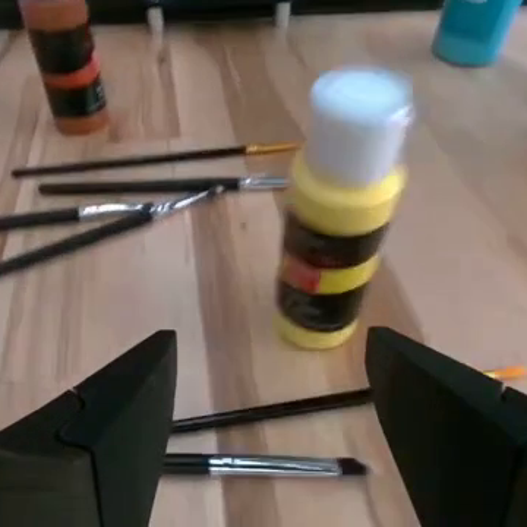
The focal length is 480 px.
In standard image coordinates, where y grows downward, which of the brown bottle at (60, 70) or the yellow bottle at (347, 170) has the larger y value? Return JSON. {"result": "the yellow bottle"}
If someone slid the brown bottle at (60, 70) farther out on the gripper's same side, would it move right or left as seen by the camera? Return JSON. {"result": "left"}
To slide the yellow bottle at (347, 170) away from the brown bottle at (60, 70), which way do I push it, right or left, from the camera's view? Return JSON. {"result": "right"}
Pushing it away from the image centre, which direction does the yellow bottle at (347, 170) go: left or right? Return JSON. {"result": "right"}
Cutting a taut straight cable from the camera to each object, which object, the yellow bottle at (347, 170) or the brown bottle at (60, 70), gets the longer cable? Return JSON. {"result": "the brown bottle"}
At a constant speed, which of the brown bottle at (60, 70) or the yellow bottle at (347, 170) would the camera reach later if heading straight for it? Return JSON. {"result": "the brown bottle"}
